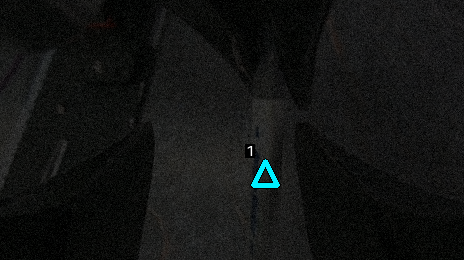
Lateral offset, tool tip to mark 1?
Right: 0.016 m
